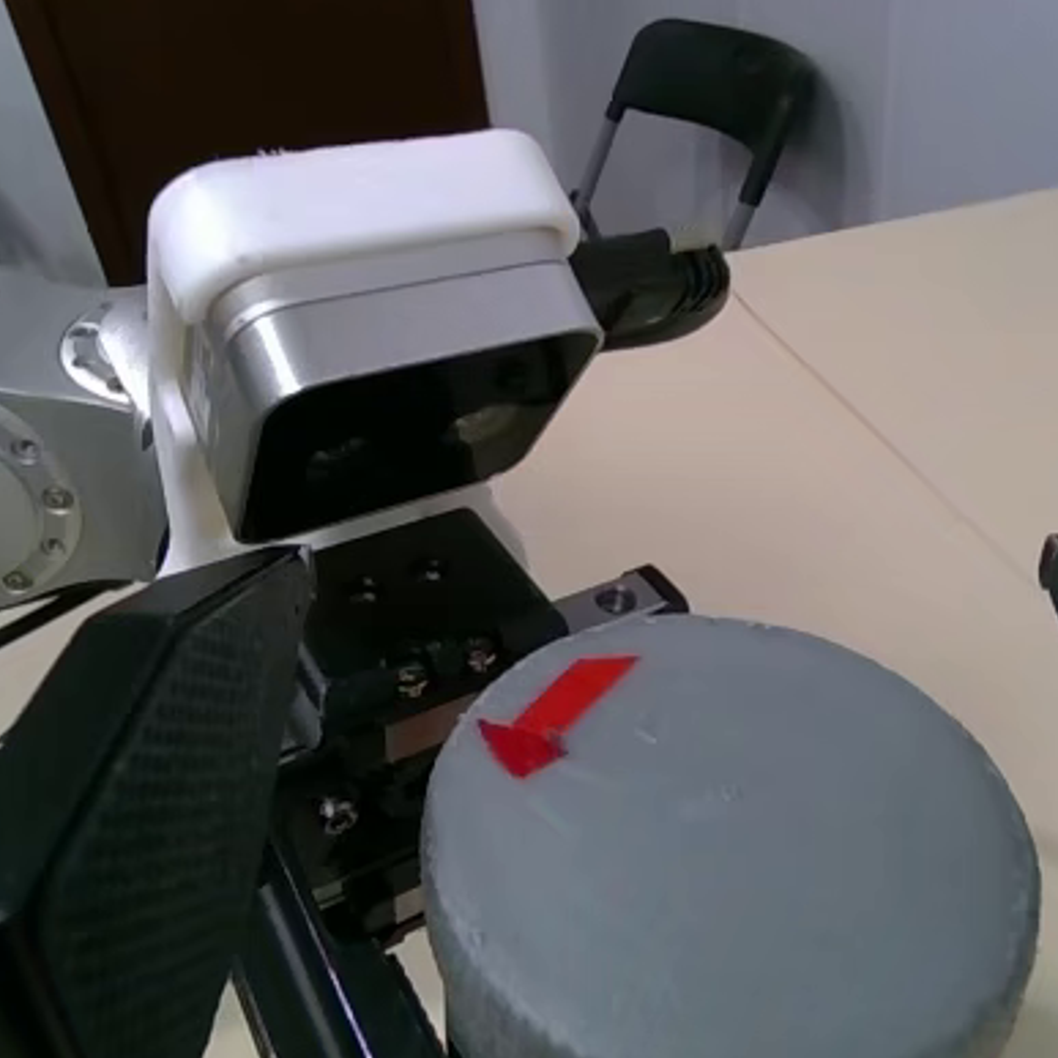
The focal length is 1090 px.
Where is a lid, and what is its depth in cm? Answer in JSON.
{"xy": [723, 865], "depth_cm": 7.6}
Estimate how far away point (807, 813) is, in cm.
8.1
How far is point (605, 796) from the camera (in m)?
0.080
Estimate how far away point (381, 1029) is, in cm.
11.3
